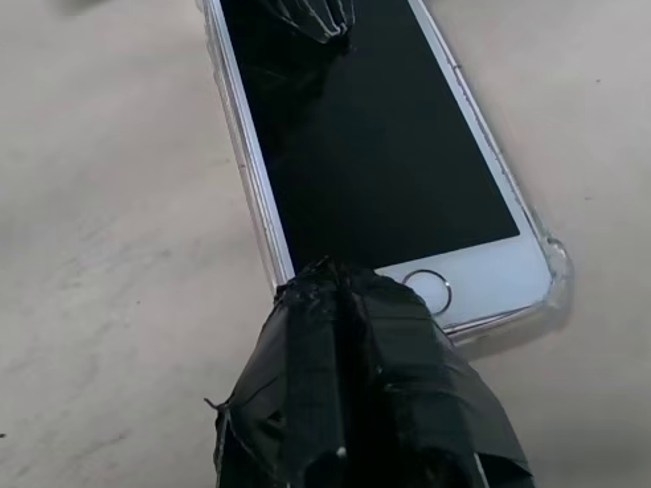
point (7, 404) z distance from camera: 103 mm.
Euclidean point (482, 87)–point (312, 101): 42 mm.
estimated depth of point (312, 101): 127 mm.
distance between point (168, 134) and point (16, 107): 42 mm.
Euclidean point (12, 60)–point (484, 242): 130 mm.
